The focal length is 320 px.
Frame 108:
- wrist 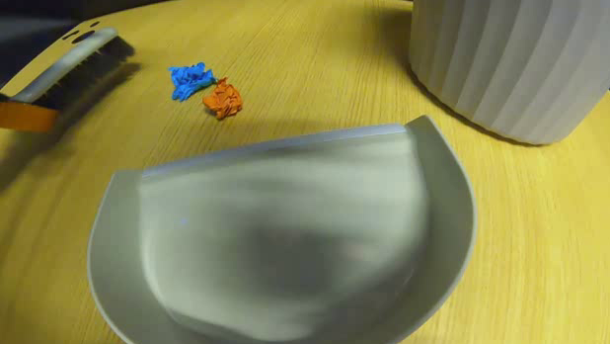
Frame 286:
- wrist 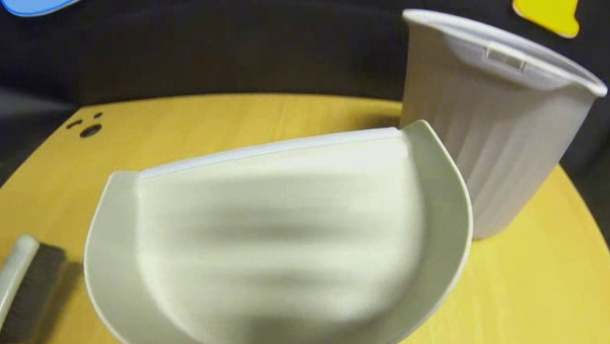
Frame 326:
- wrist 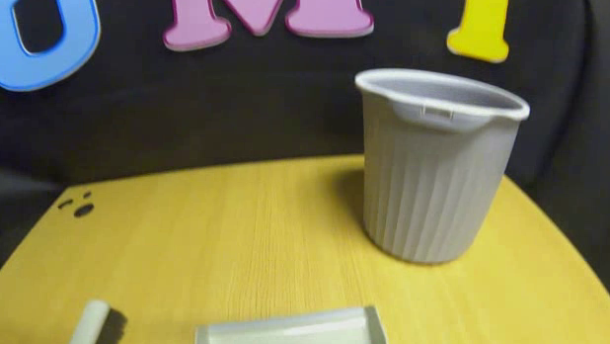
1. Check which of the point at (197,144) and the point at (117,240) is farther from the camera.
The point at (197,144)
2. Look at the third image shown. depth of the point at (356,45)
0.554 m
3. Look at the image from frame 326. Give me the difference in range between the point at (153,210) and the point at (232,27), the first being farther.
0.103 m
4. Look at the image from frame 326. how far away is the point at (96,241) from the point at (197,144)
0.320 m
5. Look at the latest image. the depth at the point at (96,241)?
0.521 m
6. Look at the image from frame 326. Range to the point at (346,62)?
0.580 m
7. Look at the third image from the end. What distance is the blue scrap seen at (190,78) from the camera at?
0.272 m
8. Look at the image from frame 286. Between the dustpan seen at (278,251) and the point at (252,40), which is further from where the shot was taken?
The point at (252,40)
